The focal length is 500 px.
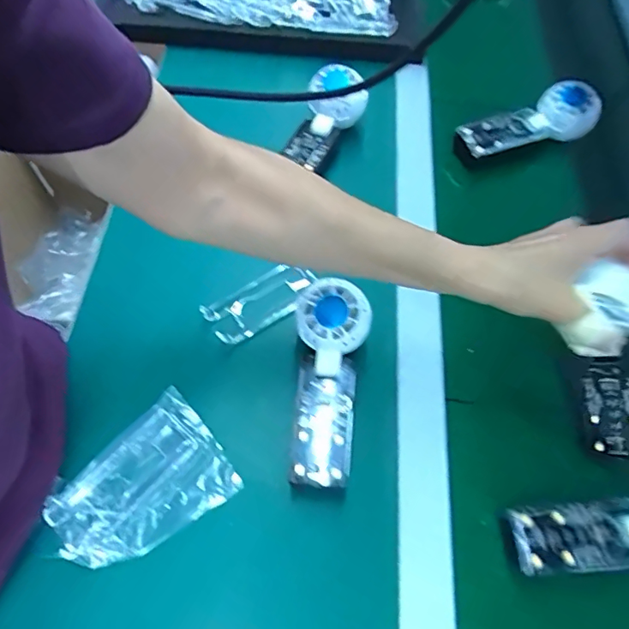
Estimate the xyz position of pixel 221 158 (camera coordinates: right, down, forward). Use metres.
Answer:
(-0.056, -0.094, 0.299)

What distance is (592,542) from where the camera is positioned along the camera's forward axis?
37.1cm

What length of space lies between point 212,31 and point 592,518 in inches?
27.75

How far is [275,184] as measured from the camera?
0.314 m

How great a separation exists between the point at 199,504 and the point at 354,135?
0.421 meters

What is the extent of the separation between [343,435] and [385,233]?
0.160 m

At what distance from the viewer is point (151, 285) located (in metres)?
0.553

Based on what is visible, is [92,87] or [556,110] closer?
[92,87]

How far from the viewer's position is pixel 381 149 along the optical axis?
58.2 cm

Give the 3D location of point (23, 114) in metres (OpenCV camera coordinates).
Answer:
(-0.125, -0.086, 0.214)

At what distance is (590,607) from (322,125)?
0.509 meters

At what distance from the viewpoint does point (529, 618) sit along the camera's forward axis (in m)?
0.380

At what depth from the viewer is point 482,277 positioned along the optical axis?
334 millimetres

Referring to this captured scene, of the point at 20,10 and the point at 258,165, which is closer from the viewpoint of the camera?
the point at 20,10

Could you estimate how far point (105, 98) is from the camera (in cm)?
21.5

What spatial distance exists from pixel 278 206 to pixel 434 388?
0.736ft

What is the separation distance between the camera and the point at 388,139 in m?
0.592

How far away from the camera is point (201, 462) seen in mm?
397

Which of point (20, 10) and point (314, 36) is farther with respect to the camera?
point (314, 36)

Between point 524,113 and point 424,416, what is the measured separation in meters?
0.378

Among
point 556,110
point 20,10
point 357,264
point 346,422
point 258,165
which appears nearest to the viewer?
point 20,10

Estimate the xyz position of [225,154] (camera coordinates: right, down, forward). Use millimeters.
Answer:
(-54, -97, 302)

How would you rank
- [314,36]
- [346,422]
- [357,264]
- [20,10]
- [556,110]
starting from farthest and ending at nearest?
[314,36] → [556,110] → [346,422] → [357,264] → [20,10]
